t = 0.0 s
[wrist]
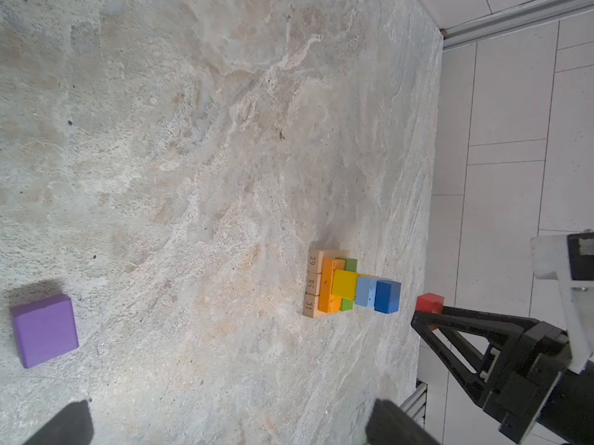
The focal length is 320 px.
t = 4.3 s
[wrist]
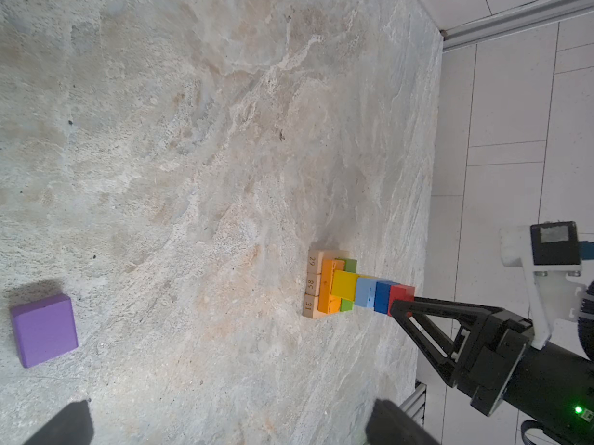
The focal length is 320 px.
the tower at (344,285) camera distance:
37.9 centimetres
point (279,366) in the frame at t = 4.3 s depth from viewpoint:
36.2 centimetres
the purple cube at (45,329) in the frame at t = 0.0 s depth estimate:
15.4 centimetres
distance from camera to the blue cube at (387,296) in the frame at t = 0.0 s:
36.6 centimetres
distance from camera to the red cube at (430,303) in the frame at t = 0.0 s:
34.1 centimetres
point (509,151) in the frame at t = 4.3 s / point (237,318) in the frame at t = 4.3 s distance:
68.8 centimetres
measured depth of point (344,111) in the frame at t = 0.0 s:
44.6 centimetres
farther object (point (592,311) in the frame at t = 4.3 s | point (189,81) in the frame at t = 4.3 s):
Point (592,311) in the frame at t = 4.3 s
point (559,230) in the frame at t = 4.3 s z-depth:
29.7 centimetres
